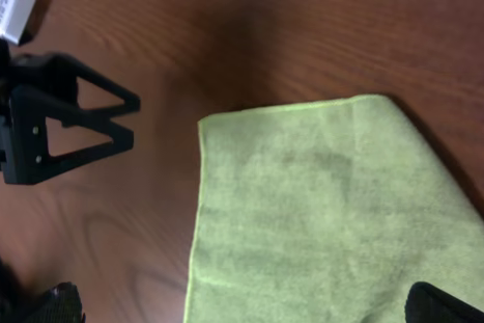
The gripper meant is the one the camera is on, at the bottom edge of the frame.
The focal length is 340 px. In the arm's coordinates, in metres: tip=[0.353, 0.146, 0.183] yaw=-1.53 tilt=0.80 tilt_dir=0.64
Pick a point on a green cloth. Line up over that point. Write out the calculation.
Green cloth: at (339, 219)
Where the gripper would land: (364, 275)
Error right in the picture ≈ -0.016 m
Error up in the picture ≈ 0.044 m
Picture right, in the arm's axes = (cos(yaw), sin(yaw)) = (cos(-1.53), sin(-1.53)) = (0.041, -0.999)
Picture up, in the arm's axes = (-sin(yaw), cos(yaw)) = (0.999, 0.041)
Move = error right × picture right + error up × picture up = -0.016 × (0.041, -0.999) + 0.044 × (0.999, 0.041) = (0.043, 0.018) m
New position = tip + move = (0.353, 0.146) + (0.043, 0.018) = (0.396, 0.164) m
Length of the move = √(0.043² + 0.018²) = 0.047 m
Already lined up (within 0.02 m)? 0.047 ≥ 0.02, so no
